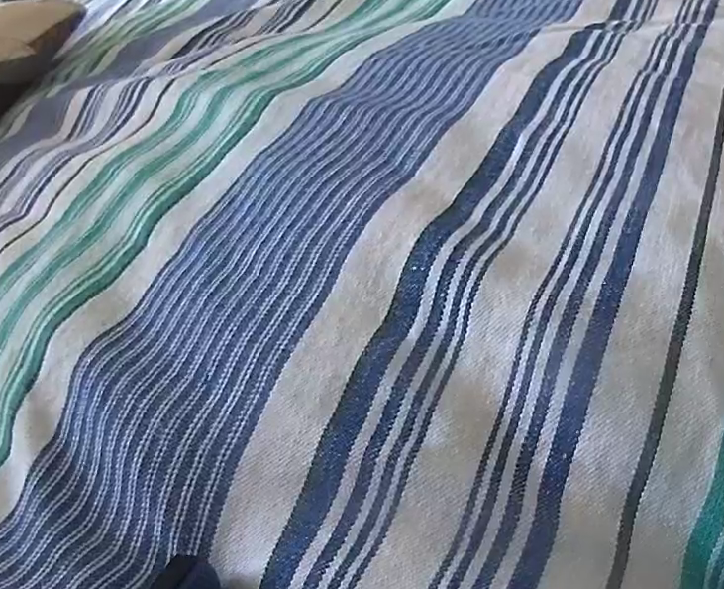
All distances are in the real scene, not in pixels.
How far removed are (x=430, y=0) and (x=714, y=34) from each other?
0.445 feet

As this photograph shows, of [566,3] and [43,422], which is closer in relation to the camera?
[43,422]

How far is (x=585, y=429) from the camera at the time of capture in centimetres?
9.4

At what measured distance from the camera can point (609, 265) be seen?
0.392 feet

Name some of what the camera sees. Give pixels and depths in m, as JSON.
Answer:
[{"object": "striped bedspread", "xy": [443, 287], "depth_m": 0.126}]

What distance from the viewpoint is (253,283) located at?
14.1 centimetres

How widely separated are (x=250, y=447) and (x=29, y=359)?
0.259 ft

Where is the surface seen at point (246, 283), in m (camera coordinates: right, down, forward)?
(-0.027, -0.003, 0.142)

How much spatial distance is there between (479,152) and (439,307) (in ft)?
0.193

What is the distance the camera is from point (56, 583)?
0.310ft

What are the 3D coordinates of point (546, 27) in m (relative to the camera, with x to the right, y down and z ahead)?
(0.069, -0.111, 0.225)

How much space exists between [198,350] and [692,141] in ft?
0.455

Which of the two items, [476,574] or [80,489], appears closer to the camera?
[476,574]

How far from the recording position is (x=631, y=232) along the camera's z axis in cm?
12.6

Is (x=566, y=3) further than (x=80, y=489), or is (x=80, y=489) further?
(x=566, y=3)

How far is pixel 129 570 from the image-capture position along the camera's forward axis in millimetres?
95

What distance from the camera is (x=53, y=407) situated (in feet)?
0.428

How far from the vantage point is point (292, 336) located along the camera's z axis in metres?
0.126
